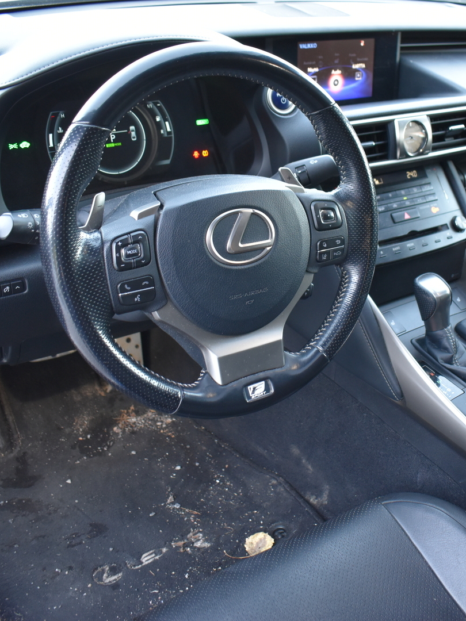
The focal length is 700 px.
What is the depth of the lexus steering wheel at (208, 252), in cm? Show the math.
Edge pixels: (208, 41), (208, 417)
True span ≈ 38.8 cm
Span in the image = 417 - 41 = 376 px
Depth = focal length * true span / span in the image = 700 * 38.8 / 376 = 72.2 cm
